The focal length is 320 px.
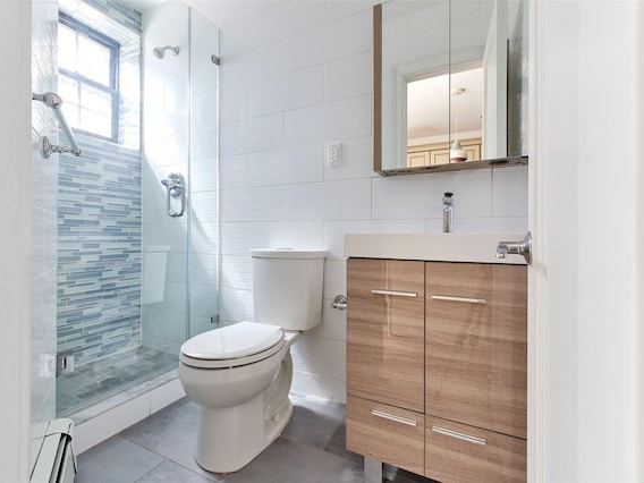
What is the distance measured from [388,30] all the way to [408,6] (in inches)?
4.9

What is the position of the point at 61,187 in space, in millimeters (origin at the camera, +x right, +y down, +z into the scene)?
(-1422, -294, 1739)

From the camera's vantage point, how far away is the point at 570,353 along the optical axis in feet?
1.11

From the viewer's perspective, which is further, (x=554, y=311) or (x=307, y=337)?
(x=307, y=337)

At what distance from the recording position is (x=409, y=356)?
0.98 metres

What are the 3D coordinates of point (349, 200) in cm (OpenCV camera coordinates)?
(14, -21, 161)

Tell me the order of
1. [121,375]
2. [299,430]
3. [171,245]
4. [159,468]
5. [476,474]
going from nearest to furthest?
[476,474]
[159,468]
[299,430]
[121,375]
[171,245]

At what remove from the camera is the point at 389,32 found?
1.48 metres

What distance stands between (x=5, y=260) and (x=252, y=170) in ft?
5.20

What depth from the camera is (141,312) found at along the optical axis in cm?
203

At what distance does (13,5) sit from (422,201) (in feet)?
4.49

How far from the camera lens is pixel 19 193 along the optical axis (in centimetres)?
39

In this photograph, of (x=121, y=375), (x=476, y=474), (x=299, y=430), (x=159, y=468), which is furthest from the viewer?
(x=121, y=375)

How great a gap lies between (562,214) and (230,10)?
2.25 m

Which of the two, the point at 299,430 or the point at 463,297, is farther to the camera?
the point at 299,430

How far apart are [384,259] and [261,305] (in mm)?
806

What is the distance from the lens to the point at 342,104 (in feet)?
5.32

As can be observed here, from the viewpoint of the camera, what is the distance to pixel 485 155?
4.27 ft

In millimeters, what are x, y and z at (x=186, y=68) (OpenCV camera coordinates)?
(-842, -1073, 1970)

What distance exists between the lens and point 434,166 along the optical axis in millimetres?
1388

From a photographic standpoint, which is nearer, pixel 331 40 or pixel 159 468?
pixel 159 468

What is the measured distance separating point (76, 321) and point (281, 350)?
1.30 meters

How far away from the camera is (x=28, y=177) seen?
41 centimetres
